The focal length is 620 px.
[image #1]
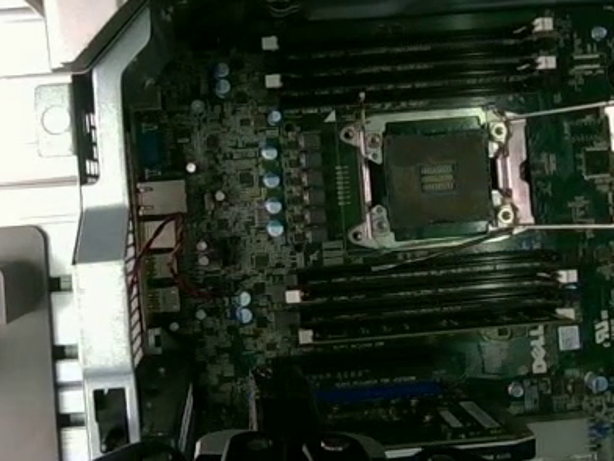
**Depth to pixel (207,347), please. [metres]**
0.345

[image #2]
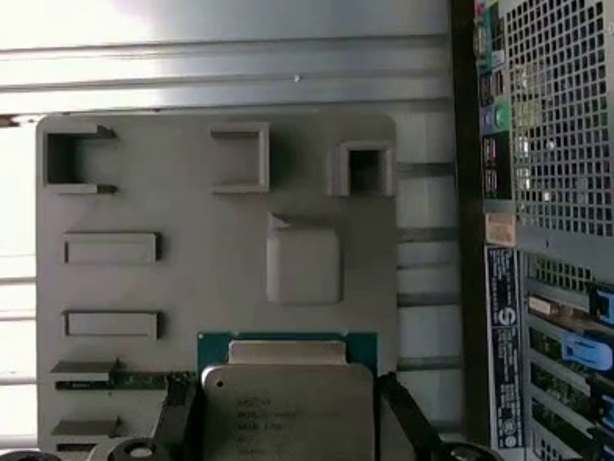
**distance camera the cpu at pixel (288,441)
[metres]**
0.155

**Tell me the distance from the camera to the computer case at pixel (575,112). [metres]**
0.271

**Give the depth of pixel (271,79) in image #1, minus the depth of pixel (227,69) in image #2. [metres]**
-0.050

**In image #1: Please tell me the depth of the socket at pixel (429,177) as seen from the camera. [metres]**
0.352

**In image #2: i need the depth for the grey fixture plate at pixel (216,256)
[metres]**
0.374

